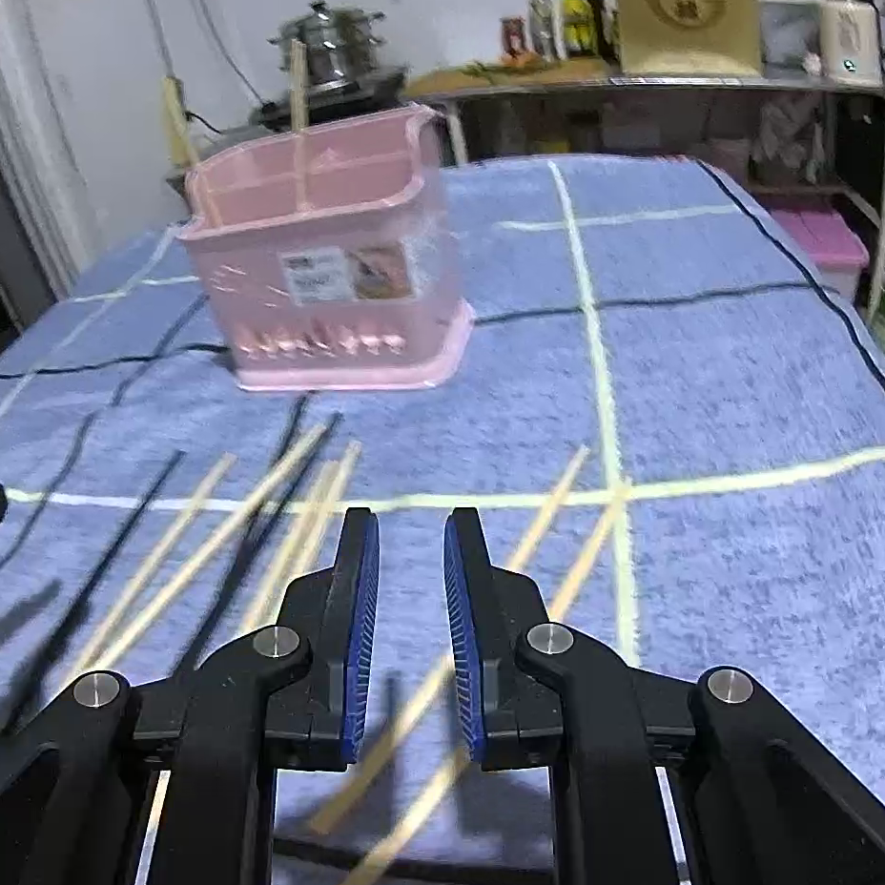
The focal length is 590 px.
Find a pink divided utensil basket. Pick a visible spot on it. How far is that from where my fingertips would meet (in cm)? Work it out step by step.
Where the fingertips would meet: pixel (410, 541), depth ~ 12.9 cm
Pink divided utensil basket: pixel (322, 249), depth ~ 29.7 cm
Forward = object depth - fingertip depth = 29.7 - 12.9 = 16.8 cm
Right of the fingertips ~ -4.4 cm
Down from the fingertips ~ -10.4 cm
Total distance = sqrt(forward**2 + right**2 + down**2) = sqrt(16.8**2 + (-4.4)**2 + (-10.4)**2) = 20.2 cm
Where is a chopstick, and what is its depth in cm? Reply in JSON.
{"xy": [434, 684], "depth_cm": 18.5}
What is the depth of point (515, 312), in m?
0.373
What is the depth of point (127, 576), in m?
0.255
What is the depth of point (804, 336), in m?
0.278
